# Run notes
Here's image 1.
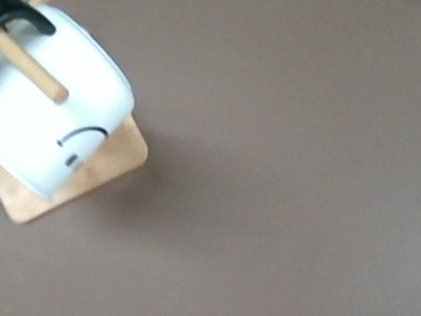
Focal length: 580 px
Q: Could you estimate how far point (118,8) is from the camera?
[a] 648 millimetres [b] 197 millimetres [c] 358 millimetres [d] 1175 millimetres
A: a
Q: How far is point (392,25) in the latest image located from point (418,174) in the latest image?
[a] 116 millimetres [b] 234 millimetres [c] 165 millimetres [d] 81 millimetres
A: c
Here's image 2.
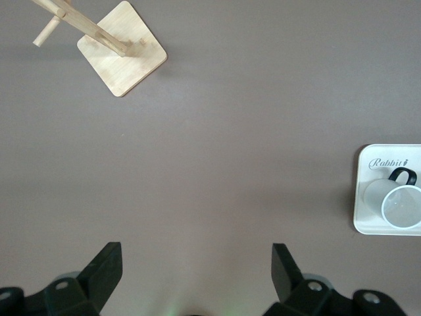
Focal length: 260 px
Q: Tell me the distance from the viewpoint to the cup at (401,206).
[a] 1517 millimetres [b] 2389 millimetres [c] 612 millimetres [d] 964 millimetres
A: c
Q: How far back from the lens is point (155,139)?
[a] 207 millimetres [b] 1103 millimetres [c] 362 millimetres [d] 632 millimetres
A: d
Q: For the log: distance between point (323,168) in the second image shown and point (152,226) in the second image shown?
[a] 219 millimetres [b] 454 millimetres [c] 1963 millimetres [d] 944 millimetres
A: b
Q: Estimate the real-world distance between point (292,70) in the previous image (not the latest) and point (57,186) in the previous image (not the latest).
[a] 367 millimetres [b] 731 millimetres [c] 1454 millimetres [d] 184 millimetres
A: a
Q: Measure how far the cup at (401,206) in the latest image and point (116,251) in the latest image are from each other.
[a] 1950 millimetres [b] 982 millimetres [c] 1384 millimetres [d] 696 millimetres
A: d
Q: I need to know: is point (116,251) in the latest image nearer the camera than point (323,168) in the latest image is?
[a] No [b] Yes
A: b
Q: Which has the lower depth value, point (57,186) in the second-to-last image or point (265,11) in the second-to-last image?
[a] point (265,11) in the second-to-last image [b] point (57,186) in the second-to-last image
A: b
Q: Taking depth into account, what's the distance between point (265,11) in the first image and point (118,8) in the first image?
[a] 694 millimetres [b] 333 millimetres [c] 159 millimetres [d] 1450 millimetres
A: c
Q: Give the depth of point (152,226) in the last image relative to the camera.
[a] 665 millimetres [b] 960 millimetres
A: a
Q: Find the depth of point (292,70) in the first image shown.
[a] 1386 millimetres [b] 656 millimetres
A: b
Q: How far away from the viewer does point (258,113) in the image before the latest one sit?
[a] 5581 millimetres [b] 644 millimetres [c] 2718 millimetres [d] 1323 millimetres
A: b
